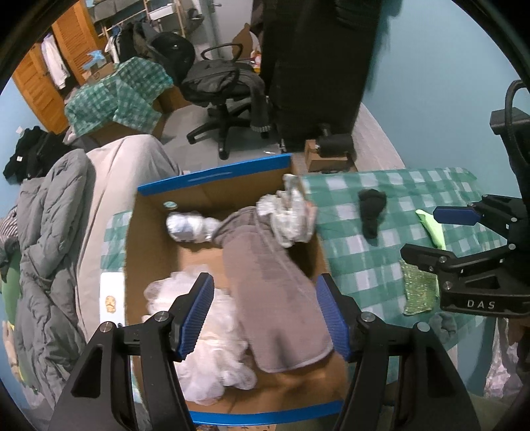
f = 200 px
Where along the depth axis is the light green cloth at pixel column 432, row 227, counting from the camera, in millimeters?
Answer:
295 mm
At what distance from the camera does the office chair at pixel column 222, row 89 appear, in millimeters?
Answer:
926 mm
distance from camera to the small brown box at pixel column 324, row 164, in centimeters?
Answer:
123.4 cm
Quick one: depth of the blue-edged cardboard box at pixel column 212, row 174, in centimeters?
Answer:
26.8 cm
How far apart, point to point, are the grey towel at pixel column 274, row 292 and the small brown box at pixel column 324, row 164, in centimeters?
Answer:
117.3 cm
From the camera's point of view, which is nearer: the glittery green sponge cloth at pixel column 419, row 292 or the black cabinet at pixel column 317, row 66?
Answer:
The glittery green sponge cloth
